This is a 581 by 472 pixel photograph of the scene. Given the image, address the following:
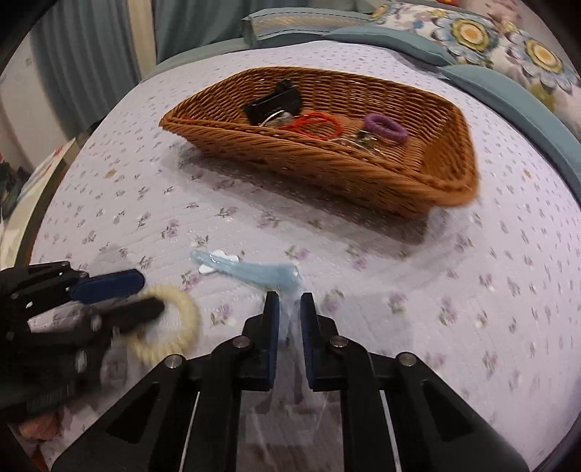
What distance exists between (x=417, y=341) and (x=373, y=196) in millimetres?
94

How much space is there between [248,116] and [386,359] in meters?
0.231

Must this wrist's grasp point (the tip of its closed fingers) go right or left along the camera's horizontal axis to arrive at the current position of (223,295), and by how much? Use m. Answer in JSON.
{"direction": "left", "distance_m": 0.042}

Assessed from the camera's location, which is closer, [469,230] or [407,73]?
[469,230]

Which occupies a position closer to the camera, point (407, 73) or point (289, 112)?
point (289, 112)

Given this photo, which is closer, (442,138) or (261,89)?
(442,138)

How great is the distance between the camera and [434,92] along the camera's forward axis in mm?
353

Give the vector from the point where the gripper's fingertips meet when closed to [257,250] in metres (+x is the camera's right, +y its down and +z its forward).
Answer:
(-0.023, -0.031, 0.020)

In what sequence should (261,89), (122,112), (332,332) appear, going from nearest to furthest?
(332,332) < (261,89) < (122,112)

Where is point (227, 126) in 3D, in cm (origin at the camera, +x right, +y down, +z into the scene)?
(-4.5, -8.4, 14.3)

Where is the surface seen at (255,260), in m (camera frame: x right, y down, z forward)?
(-0.023, 0.012, 0.145)

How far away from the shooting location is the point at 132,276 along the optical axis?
12.7cm

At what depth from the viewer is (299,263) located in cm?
14.2

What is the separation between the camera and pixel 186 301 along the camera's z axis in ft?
0.417

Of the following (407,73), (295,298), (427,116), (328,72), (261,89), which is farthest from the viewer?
(407,73)

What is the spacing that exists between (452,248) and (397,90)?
18.6 cm

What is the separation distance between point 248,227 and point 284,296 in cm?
6.0

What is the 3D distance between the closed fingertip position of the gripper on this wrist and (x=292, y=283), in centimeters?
1.2

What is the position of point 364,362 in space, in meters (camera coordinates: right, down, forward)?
(0.025, 0.041, 0.065)

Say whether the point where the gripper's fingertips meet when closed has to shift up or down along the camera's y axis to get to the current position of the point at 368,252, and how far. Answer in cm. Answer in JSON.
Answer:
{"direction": "up", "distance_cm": 3.0}

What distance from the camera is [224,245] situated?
0.153 meters

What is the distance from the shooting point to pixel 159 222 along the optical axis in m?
0.166

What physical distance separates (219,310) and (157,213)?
110mm

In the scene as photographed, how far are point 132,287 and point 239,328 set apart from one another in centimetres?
8.4

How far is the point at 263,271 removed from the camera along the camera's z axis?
14.0 cm

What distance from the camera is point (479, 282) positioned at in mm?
117

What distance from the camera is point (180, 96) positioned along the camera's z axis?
36.8 centimetres
